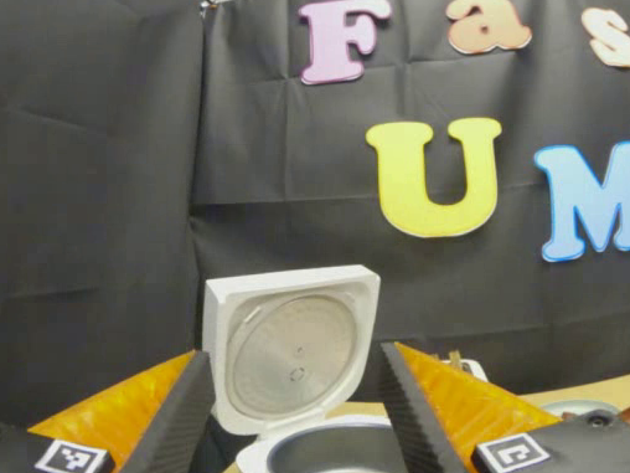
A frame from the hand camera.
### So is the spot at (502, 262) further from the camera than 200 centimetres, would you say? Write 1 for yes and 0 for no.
0

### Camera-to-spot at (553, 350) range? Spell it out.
Eighty-five centimetres.

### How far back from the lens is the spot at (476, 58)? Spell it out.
Ninety-five centimetres.

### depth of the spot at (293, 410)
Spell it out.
Fifty centimetres.

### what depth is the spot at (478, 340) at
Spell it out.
Ninety-one centimetres.

